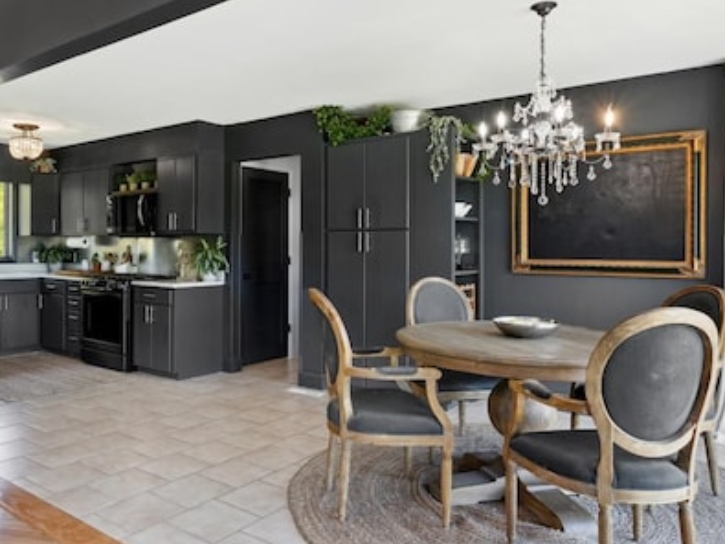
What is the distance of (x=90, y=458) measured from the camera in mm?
3500

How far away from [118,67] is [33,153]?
1920 millimetres

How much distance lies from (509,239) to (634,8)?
210cm

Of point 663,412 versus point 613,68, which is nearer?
point 663,412

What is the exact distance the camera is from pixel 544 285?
5108 millimetres

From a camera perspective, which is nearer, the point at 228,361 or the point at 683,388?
the point at 683,388

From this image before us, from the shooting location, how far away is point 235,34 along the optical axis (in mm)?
3600

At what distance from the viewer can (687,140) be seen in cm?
459

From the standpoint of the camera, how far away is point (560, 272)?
5.03m

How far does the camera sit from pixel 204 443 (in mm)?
3863

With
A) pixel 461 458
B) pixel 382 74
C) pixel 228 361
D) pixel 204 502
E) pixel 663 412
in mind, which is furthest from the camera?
pixel 228 361

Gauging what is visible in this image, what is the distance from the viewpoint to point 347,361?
2808 millimetres

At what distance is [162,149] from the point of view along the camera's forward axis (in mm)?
6321

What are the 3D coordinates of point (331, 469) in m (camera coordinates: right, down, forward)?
(-0.16, 0.96, 3.13)

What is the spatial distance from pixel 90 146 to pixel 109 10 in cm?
506

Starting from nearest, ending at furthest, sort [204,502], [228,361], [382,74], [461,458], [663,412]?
[663,412] < [204,502] < [461,458] < [382,74] < [228,361]

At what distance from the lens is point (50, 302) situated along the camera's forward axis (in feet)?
22.8

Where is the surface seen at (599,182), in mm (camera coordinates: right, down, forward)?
(1643, -618, 4897)

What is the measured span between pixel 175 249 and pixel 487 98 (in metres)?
3.42

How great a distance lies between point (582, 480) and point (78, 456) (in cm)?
268

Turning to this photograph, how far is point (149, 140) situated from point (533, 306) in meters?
3.99

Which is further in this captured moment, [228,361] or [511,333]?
[228,361]

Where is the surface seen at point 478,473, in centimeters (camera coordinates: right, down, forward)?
(57, 102, 335)
